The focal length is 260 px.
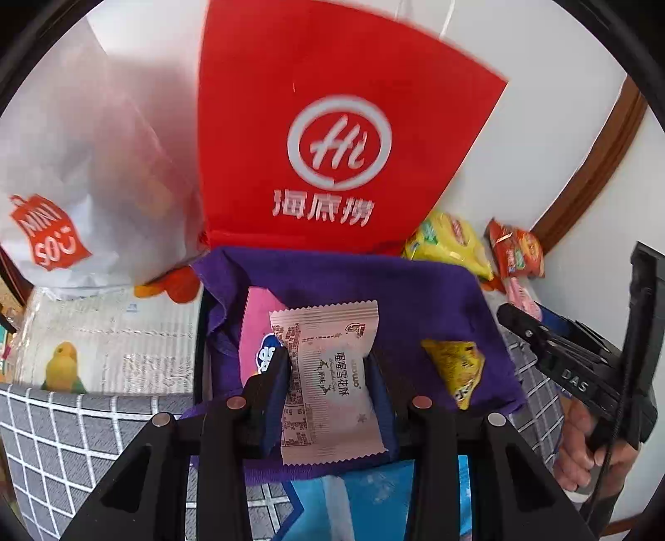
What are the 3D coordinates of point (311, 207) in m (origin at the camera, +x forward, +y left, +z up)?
(0.228, 0.015, 0.075)

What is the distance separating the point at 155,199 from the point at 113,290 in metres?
0.12

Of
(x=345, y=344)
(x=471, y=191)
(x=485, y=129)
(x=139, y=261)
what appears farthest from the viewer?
(x=471, y=191)

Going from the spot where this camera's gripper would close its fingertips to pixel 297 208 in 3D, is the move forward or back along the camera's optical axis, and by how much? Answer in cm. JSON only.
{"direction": "forward", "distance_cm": 9.6}

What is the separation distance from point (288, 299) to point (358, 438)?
18.4 centimetres

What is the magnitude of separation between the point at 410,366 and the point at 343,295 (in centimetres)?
10.7

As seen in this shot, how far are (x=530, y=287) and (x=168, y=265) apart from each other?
64.4 cm

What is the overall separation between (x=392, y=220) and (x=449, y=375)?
0.17 meters

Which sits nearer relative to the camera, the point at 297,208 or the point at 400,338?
the point at 297,208

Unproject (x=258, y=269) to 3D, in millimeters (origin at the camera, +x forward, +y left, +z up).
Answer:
(261, 72, 21)

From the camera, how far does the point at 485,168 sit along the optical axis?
0.33 m

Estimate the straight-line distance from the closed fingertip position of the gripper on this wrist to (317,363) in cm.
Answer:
2.2

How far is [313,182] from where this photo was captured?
0.20 m

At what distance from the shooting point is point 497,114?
24.0cm

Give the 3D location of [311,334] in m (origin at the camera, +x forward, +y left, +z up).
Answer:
(0.118, 0.008, -0.021)

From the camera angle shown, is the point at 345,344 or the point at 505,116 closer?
the point at 345,344

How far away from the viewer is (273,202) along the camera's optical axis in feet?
0.71

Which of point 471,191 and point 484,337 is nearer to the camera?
point 484,337

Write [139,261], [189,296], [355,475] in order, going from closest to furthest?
[355,475] < [139,261] < [189,296]

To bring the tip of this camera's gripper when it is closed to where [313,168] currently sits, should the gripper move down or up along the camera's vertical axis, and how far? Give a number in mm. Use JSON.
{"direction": "up", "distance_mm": 134}

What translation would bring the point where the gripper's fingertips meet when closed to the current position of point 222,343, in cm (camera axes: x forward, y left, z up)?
(7.7, 9.2, -1.4)

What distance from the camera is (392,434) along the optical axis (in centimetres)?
6.7

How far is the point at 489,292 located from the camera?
36.7 cm

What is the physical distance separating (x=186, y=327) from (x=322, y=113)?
22.2cm

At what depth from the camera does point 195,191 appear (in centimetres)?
24.7

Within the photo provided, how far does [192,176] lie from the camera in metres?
0.24

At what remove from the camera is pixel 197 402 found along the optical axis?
0.16 meters
